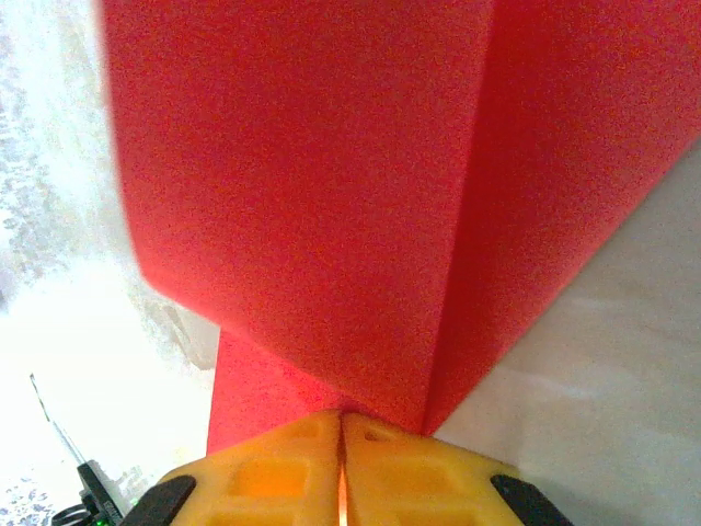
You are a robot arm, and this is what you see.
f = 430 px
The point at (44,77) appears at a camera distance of 15.7 cm.
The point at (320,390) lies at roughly 8.9 cm from the camera.
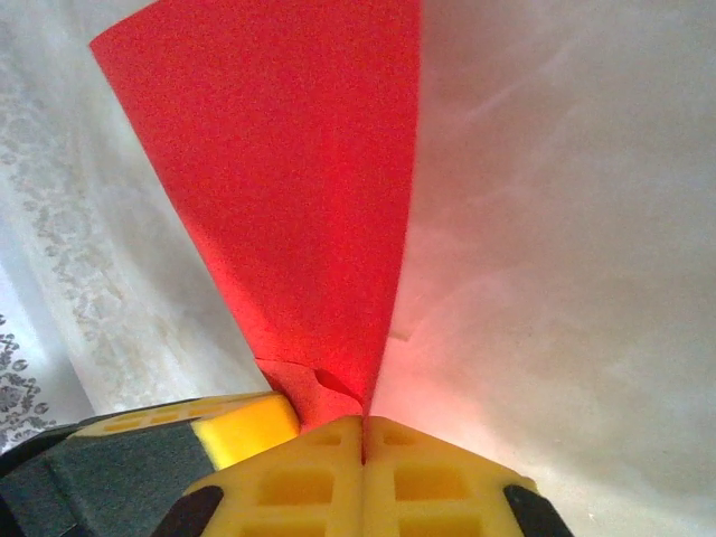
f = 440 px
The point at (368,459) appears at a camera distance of 7.1 cm.
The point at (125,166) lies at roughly 18.5 cm from the camera.
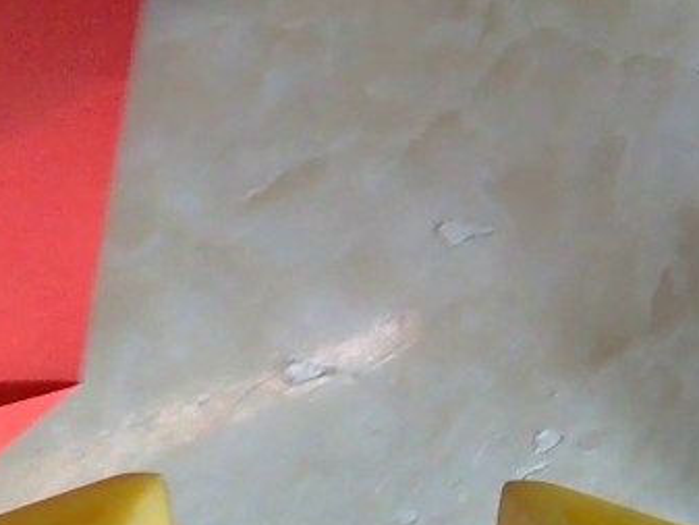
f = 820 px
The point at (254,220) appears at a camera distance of 18.5 cm.
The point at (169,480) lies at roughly 19.3 cm from the camera.
